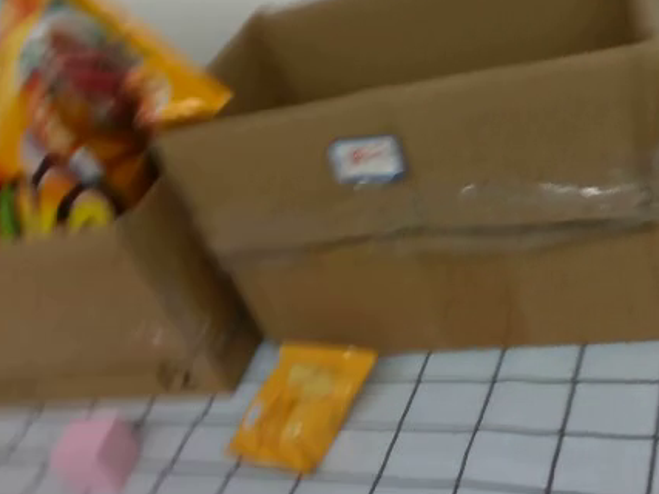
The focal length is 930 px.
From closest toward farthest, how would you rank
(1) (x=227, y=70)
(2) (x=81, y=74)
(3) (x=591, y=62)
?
(3) (x=591, y=62) → (2) (x=81, y=74) → (1) (x=227, y=70)

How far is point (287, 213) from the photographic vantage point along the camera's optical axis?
0.537 meters

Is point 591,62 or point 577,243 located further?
point 577,243

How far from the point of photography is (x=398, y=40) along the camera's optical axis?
2.089 ft

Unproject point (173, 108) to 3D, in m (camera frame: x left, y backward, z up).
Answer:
(0.088, -0.536, 0.078)

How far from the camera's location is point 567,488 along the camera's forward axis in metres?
0.469

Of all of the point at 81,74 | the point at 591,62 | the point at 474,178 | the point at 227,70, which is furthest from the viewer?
the point at 227,70

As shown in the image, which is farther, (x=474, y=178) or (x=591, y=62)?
(x=474, y=178)

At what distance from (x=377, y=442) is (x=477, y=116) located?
20.2 cm

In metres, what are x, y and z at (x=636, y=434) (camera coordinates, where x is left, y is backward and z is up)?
(-0.160, -0.482, -0.098)

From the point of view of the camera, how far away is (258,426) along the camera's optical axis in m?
0.554

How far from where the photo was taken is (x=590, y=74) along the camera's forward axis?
0.424 metres

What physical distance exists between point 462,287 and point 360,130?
0.390ft

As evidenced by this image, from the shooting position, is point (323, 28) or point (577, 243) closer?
point (577, 243)

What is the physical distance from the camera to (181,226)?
0.586 m

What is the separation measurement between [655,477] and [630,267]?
11.0 cm

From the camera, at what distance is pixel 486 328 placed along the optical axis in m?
0.558

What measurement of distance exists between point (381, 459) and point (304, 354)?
90mm

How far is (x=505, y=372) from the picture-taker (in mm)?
551

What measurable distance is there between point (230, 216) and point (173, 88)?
0.260 ft

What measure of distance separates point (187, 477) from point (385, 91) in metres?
0.265

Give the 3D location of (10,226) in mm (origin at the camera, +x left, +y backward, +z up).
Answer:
(195, -587, 13)

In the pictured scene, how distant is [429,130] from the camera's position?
1.531ft
